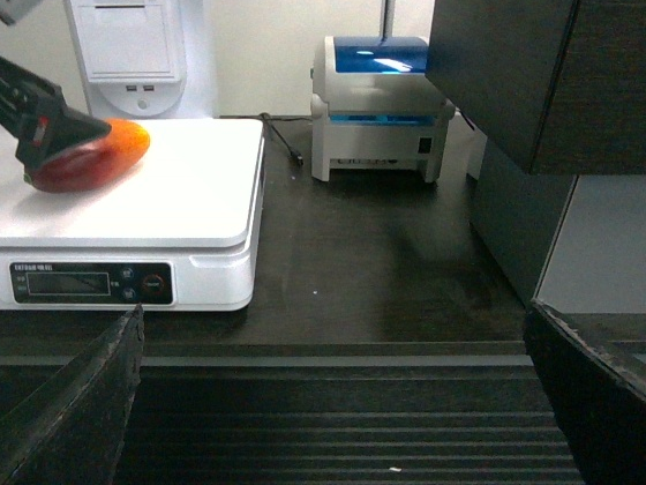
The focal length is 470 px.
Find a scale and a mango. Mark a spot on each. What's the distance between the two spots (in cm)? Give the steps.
Scale: pixel (111, 254), depth ≈ 37.0 cm
Mango: pixel (88, 166), depth ≈ 40.6 cm
Difference in the image plane ≈ 8.1 cm
Depth difference = 40.6 - 37.0 = 3.6 cm
Straight-line distance = sqrt(difference in the image plane^2 + depth difference^2) = sqrt(8.1^2 + 3.6^2) = 8.9 cm
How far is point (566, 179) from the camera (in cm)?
32.9
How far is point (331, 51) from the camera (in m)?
0.61
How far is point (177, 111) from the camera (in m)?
0.68
